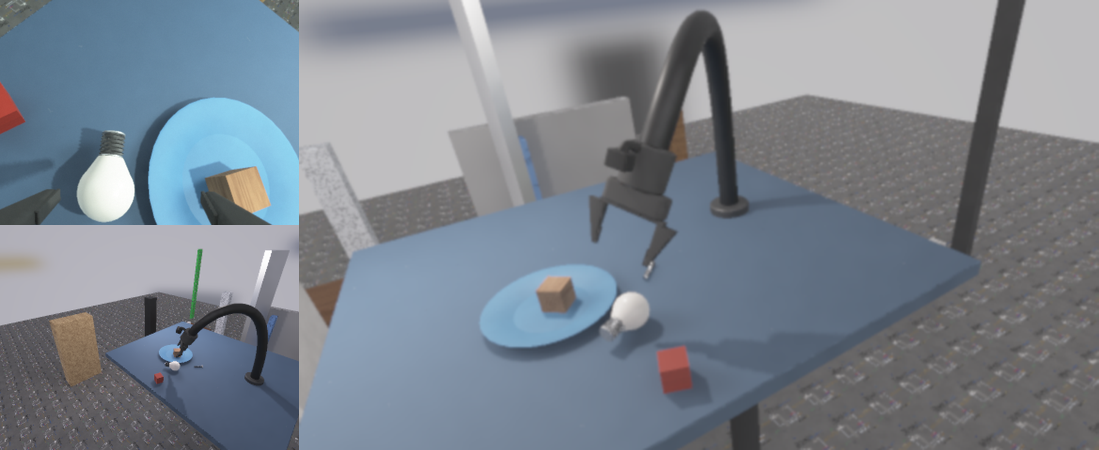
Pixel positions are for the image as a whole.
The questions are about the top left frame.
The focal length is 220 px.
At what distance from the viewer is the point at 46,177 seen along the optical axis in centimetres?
22.5

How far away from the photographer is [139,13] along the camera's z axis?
0.332 metres

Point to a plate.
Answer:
[213, 152]

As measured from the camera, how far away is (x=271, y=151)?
0.306 metres

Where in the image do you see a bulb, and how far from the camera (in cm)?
(107, 182), 19.0 cm

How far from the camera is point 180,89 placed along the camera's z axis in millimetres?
309

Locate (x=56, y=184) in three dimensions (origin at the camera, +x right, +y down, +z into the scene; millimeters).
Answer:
(-97, 76, 225)

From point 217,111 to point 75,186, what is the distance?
19.9 cm

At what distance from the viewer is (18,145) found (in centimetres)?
22.7

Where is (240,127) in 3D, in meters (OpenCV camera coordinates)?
(0.125, 0.021, 0.306)

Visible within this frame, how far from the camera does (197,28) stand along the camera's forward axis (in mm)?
357

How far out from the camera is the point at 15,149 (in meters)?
0.225

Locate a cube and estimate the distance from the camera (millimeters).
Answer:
[240,188], 234 millimeters

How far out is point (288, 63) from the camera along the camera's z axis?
0.392 meters
